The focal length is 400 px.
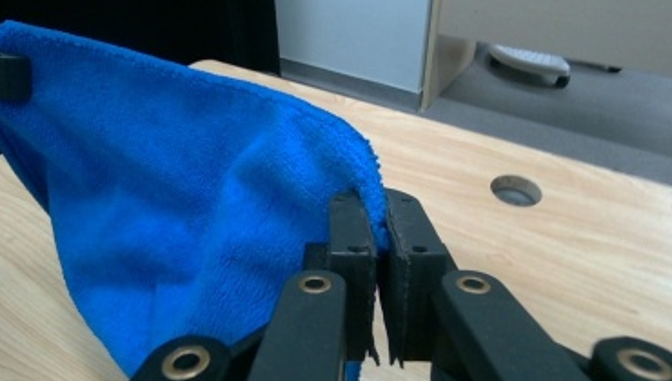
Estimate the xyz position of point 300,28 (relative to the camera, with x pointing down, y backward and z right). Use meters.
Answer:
(-0.765, -1.863, -0.167)

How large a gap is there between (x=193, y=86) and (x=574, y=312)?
12.09 inches

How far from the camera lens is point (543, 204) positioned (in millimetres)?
387

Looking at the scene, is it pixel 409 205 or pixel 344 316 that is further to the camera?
pixel 409 205

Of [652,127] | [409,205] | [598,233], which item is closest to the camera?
[409,205]

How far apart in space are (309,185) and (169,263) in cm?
8.5

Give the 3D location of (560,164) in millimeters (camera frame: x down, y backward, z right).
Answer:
(-29, -435, 247)

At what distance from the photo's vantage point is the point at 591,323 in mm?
289

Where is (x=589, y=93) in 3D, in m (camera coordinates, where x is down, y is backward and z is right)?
(-0.427, -1.732, 1.113)

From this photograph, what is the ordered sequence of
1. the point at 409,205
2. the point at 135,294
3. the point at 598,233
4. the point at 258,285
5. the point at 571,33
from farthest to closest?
1. the point at 571,33
2. the point at 598,233
3. the point at 135,294
4. the point at 258,285
5. the point at 409,205

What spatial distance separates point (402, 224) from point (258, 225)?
0.174ft

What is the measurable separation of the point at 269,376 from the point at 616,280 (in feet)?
1.180

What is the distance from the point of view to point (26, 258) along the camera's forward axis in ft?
1.166

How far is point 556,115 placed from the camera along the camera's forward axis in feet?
5.282

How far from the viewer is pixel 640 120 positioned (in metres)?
1.555

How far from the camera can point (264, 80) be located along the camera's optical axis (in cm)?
62.0

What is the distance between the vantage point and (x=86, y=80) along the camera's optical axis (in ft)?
0.613

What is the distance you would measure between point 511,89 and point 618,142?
49.8 cm

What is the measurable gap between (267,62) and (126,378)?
1.835m

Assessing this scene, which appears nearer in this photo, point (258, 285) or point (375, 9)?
point (258, 285)

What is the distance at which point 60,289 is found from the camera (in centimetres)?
32.9

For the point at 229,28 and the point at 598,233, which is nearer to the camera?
the point at 598,233

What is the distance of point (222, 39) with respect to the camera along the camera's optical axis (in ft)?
5.674
